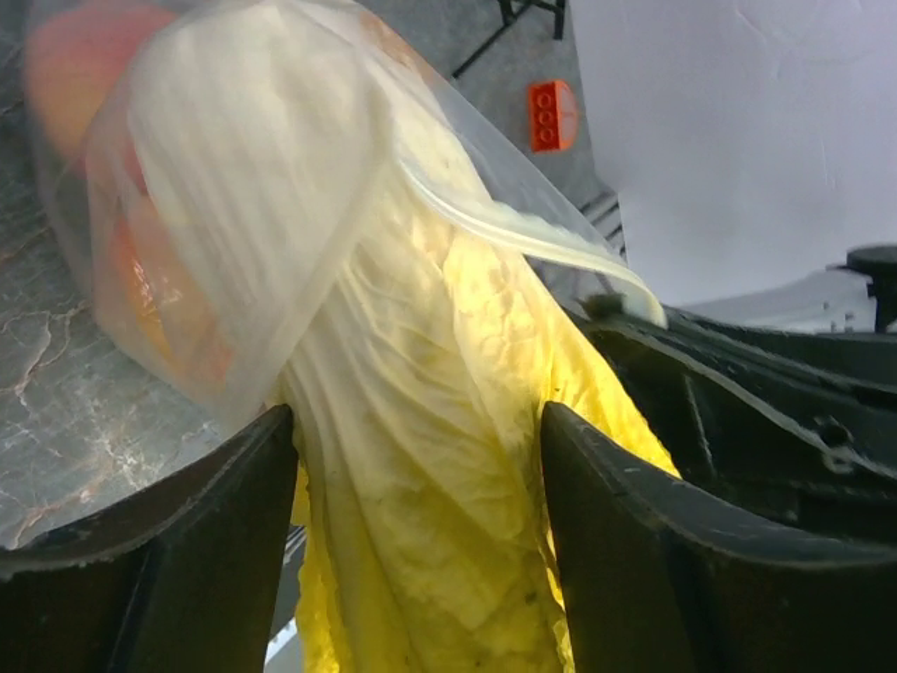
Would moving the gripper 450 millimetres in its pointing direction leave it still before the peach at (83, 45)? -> no
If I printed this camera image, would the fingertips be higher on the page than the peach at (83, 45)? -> no
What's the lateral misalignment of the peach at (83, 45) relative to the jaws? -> left by 158 millimetres
